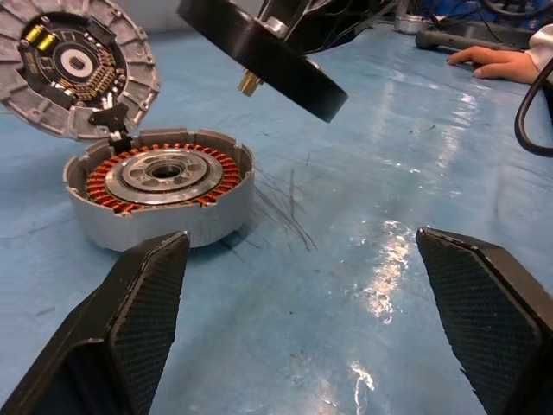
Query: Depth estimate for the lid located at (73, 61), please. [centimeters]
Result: 20.7
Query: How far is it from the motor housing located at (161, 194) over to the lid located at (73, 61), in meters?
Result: 0.108
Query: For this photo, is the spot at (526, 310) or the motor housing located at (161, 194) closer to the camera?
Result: spot at (526, 310)
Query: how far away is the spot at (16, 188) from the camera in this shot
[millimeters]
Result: 228
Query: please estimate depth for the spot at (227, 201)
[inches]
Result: 7.0
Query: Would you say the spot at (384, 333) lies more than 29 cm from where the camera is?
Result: No.
